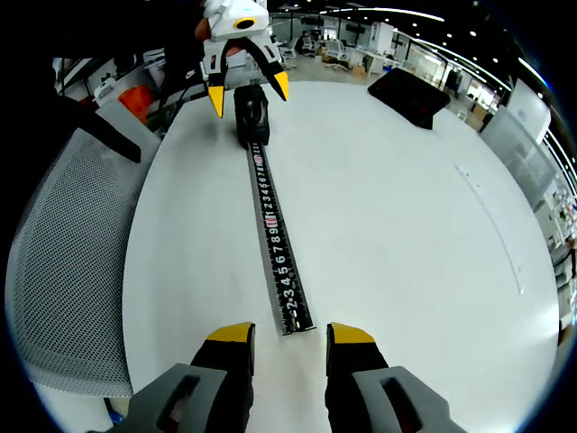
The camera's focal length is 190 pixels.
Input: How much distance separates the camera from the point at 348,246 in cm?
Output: 17.9 cm
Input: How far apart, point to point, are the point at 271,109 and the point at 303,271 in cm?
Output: 32.9 cm
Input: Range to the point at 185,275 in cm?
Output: 16.0 cm
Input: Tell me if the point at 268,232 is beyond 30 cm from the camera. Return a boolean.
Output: false
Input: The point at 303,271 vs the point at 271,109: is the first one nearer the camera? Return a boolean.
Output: true
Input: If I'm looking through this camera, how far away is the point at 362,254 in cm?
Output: 17.4 cm
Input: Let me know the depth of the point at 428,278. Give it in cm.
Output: 16.0 cm
